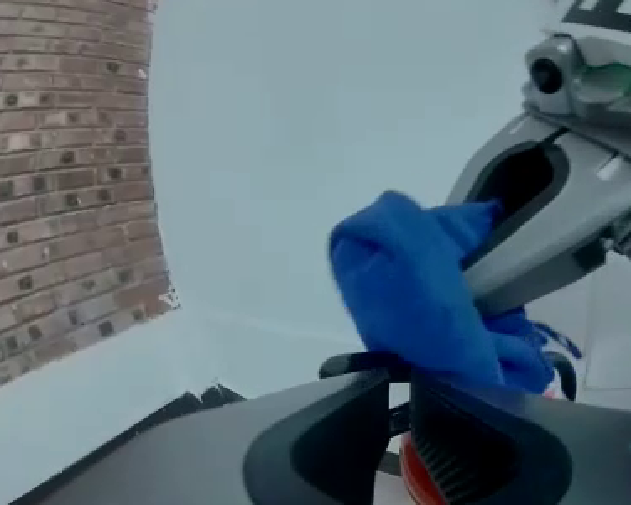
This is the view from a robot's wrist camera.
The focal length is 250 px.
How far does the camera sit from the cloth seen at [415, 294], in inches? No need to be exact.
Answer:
3 inches.
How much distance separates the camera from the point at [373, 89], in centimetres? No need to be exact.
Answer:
30 centimetres.
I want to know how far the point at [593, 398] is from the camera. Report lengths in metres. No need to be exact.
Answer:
0.17 metres.
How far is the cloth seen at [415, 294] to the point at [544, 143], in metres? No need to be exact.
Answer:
0.10 metres.
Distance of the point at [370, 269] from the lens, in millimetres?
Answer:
89 millimetres.
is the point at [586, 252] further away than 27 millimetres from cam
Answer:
Yes.
